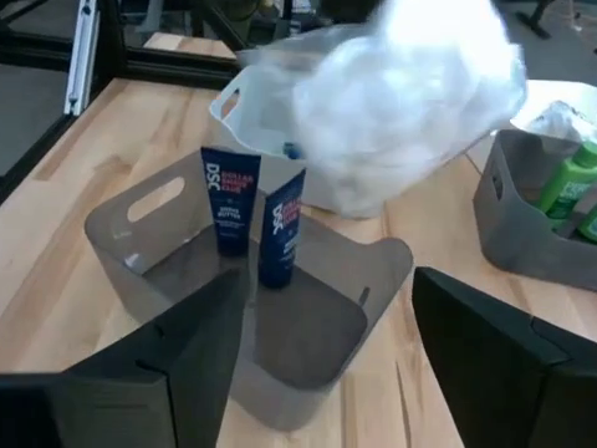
[request] What planar nudge makes the fingers point straight at the smoky grey tray located at (310, 321) (inches)?
[reply] 0.1 in left and 5.2 in down
[request] Camera distance of the smoky grey tray located at (310, 321) (inches)?
[reply] 12.6 in
